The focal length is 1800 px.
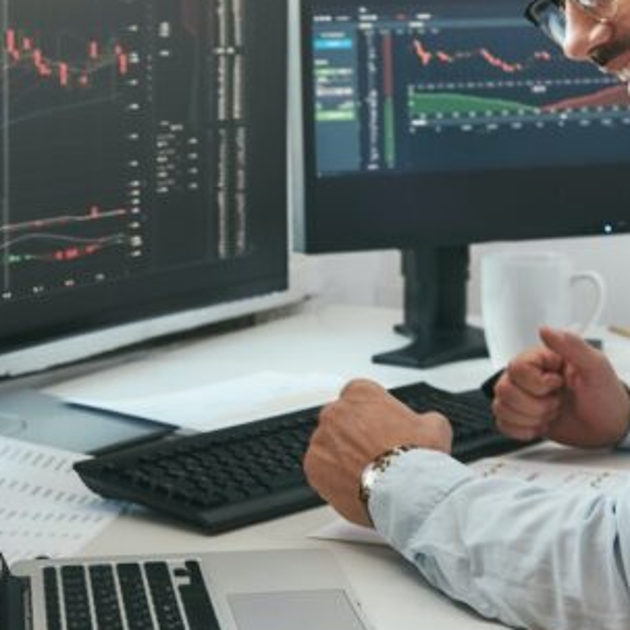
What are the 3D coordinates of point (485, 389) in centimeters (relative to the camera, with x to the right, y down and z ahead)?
(16, 7, 169)

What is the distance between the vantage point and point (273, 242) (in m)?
1.95

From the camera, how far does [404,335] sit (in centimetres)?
219

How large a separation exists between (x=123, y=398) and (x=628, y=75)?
67 cm

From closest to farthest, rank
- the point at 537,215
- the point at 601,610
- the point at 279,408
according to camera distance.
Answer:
the point at 601,610 < the point at 279,408 < the point at 537,215

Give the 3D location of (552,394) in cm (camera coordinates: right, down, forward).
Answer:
(21, 7, 161)

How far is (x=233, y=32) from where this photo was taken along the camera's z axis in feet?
6.07

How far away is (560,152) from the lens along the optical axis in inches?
83.3

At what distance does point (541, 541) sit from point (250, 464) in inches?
14.8

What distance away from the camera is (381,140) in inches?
80.3

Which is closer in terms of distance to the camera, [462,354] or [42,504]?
[42,504]

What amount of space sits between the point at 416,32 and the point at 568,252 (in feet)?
2.13

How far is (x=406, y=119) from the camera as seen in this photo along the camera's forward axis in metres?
2.04

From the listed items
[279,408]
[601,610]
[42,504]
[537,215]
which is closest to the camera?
[601,610]

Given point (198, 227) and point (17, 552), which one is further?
point (198, 227)

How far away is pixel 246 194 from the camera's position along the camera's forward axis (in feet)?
6.26

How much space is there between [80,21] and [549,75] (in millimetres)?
643

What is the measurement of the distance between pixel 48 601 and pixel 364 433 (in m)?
0.29

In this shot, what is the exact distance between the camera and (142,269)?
1.80 metres

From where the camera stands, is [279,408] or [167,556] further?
[279,408]

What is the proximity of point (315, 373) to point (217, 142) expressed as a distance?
28 centimetres

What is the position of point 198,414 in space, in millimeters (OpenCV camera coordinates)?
(-113, 97, 1765)

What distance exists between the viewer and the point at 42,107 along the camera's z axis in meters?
1.66
